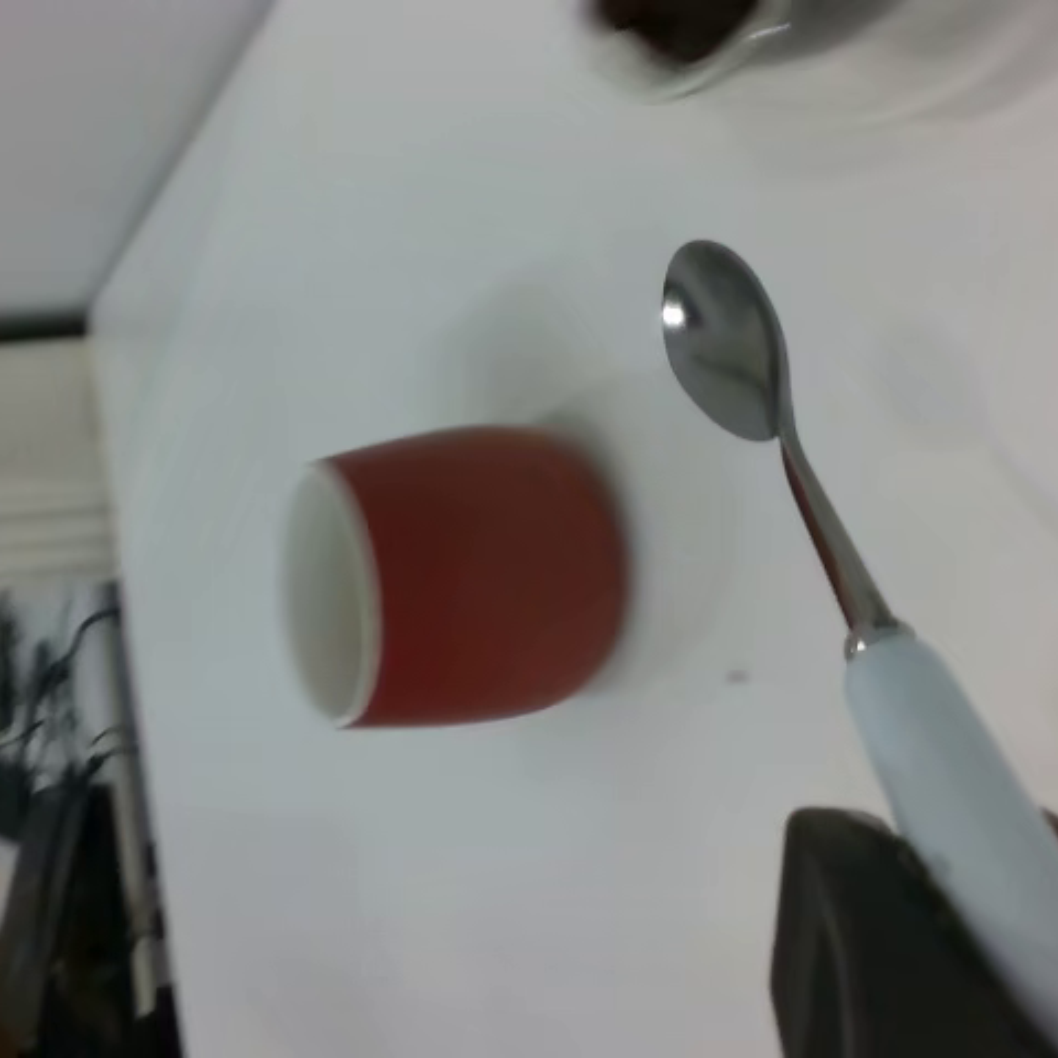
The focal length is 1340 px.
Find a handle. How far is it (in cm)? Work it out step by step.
Position in the image: (979, 832)
Edges: (935, 883), (1042, 814)
Size in pixels = √((1042 - 935)² + (883 - 814)²) = 127 px
Real size ≈ 1.1 cm
Depth = focal length × real size / size in pixels = 1340 × 1.1 / 127 = 11.6 cm
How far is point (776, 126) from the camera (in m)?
0.338
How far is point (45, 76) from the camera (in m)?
0.675
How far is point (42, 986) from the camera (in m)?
1.404
